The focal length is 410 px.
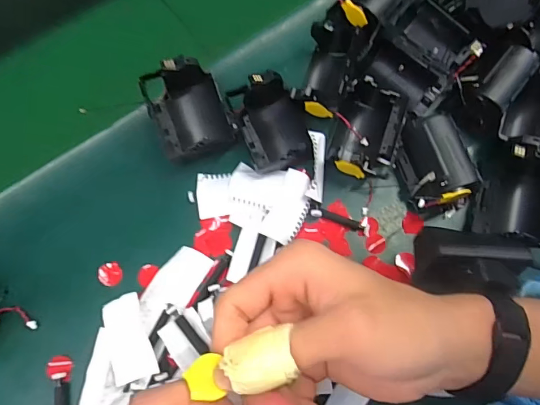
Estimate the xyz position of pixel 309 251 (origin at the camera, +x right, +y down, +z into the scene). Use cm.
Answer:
(2.1, 2.5, 20.9)

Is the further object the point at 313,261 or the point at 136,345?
the point at 136,345

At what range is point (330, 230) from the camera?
12.41 inches

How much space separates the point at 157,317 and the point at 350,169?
0.179 m

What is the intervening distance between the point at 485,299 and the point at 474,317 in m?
0.019

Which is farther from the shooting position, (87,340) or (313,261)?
(87,340)

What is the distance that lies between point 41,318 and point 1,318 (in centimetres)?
2.5

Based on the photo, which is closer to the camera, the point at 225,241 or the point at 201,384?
the point at 201,384

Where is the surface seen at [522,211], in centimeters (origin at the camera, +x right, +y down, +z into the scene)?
(19.6, 0.7, 29.3)

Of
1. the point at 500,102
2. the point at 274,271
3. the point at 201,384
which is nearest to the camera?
the point at 201,384

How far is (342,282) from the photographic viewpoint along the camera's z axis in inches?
7.70

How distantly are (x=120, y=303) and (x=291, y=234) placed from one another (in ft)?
0.416

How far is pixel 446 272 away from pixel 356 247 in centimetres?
8.5

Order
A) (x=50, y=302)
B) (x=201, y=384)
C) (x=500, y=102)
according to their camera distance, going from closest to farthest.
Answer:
(x=201, y=384) → (x=500, y=102) → (x=50, y=302)

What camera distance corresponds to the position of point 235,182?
0.323 m

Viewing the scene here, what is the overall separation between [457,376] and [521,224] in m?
0.147

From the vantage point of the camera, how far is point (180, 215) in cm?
33.0

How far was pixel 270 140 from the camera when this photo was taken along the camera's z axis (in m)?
0.330

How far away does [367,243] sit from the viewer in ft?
1.031

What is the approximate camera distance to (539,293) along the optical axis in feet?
0.830

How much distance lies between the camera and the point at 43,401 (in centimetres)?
31.2

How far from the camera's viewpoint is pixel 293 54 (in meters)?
0.349

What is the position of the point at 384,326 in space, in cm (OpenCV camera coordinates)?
(5.2, 5.5, 17.9)
